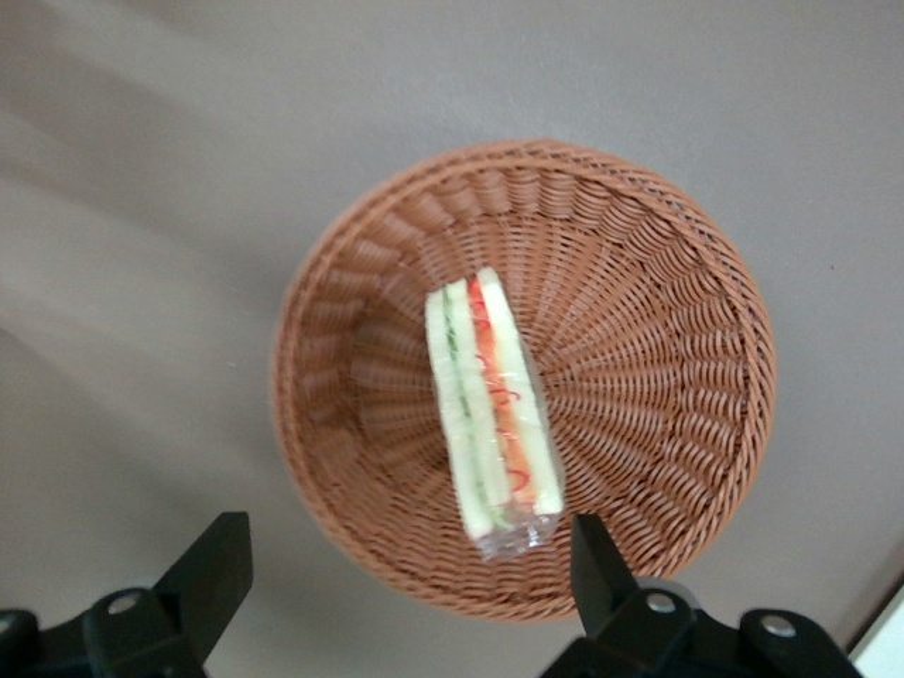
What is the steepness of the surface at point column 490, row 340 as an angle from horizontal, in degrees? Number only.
39
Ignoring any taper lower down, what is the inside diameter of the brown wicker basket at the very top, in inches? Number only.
10.7
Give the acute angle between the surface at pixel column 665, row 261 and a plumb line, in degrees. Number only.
23
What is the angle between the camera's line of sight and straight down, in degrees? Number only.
11
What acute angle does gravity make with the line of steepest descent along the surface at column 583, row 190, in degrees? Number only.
25
